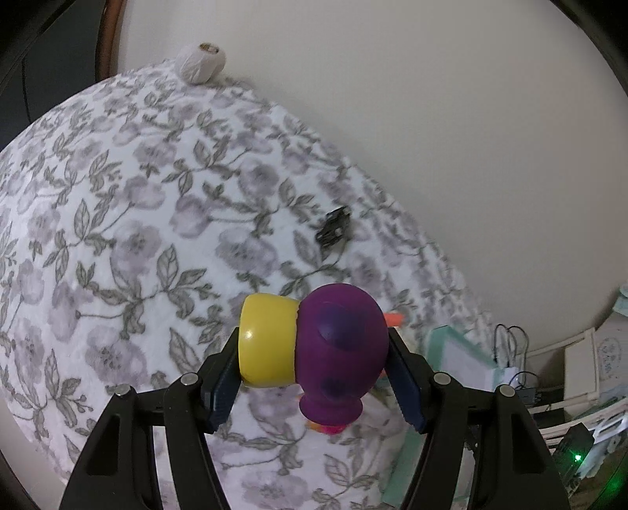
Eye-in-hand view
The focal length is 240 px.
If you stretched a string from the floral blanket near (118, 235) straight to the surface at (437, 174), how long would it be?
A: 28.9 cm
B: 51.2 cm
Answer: B
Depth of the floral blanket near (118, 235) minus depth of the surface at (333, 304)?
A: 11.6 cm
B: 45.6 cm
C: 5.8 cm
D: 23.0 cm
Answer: A
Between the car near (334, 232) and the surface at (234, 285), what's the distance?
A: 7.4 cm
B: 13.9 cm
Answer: B
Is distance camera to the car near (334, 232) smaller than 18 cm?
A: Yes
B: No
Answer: B
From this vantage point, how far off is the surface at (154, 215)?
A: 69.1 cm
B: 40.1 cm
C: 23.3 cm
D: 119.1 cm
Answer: C
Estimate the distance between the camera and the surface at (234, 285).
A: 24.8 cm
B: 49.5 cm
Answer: A
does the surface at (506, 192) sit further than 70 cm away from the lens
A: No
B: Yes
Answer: A
